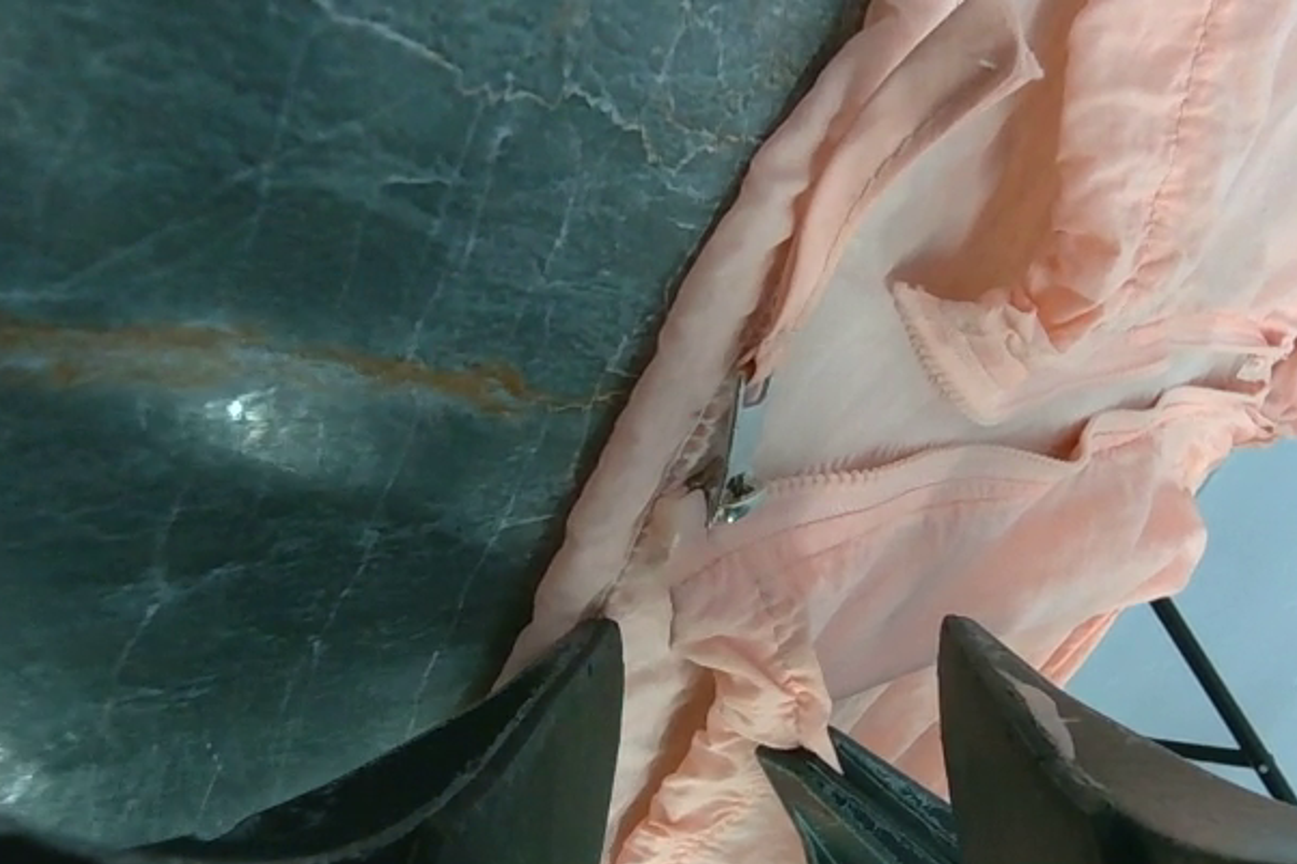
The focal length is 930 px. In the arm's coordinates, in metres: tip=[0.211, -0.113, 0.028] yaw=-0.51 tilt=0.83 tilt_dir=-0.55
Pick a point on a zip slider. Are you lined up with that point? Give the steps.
Zip slider: pixel (724, 475)
Going straight down, the gripper lands at: (698, 576)
Error right in the image ~ 0.009 m
Error up in the image ~ 0.018 m
Image right, in the arm's axes = (cos(yaw), sin(yaw)) = (cos(-0.51), sin(-0.51)) = (0.873, -0.488)
Image up, in the arm's axes = (-sin(yaw), cos(yaw)) = (0.488, 0.873)
Move = error right * image right + error up * image up = 0.009 * (0.873, -0.488) + 0.018 * (0.488, 0.873) = (0.017, 0.011) m
Goal = tip + move = (0.211, -0.113) + (0.017, 0.011) = (0.228, -0.102) m
Length of the move = sqrt(0.017**2 + 0.011**2) = 0.02025 m
Lined up (within 0.02 m)? 0.02025 >= 0.02, so no
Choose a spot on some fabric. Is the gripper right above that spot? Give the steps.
Fabric: pixel (1037, 279)
Going straight down, the gripper lands at: (698, 576)
Error right in the image ~ 0.068 m
Error up in the image ~ 0.031 m
Image right, in the arm's axes = (cos(yaw), sin(yaw)) = (cos(-0.51), sin(-0.51)) = (0.873, -0.488)
Image up, in the arm's axes = (-sin(yaw), cos(yaw)) = (0.488, 0.873)
Move = error right * image right + error up * image up = 0.068 * (0.873, -0.488) + 0.031 * (0.488, 0.873) = (0.074, -0.006) m
Goal = tip + move = (0.211, -0.113) + (0.074, -0.006) = (0.285, -0.119) m
Length of the move = sqrt(0.074**2 + (-0.006)**2) = 0.074 m
Lined up (within 0.02 m)? 0.074 >= 0.02, so no
